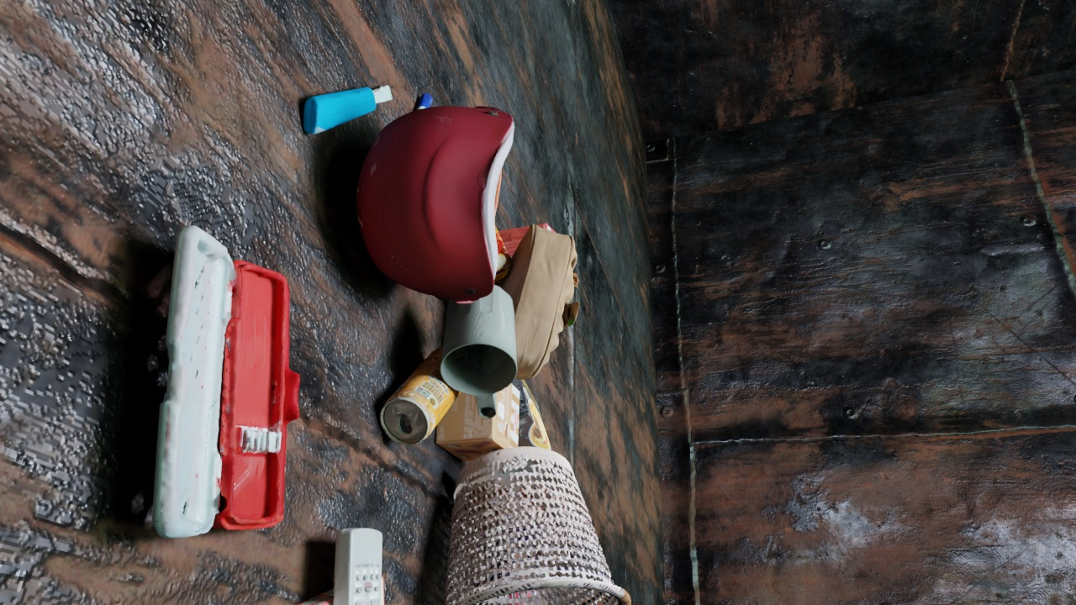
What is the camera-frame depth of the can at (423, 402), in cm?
86.7
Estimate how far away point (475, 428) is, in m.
0.947
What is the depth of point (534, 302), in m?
0.979
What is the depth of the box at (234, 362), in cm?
55.0
